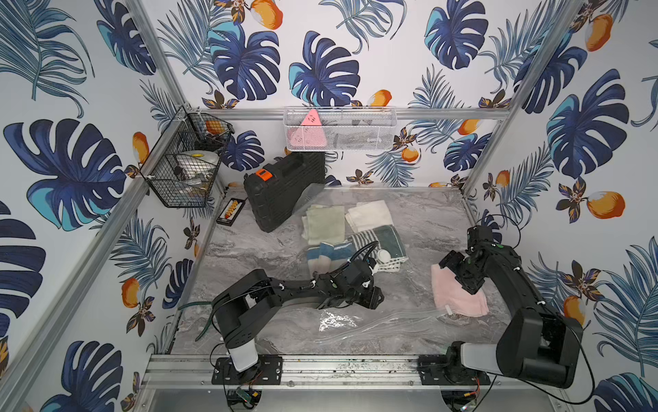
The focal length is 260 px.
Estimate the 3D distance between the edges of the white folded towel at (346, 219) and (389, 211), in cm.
19.2
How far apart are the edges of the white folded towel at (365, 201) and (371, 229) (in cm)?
13.9
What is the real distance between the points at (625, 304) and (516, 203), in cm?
42.9
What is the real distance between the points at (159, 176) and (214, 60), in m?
0.409
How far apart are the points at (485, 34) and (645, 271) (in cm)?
72.9
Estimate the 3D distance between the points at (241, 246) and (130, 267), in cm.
38.6
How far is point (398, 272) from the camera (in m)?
0.961
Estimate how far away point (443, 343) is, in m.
0.810
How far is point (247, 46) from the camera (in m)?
0.790
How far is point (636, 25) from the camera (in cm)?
62.0
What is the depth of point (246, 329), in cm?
45.3
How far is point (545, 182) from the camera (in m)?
0.800
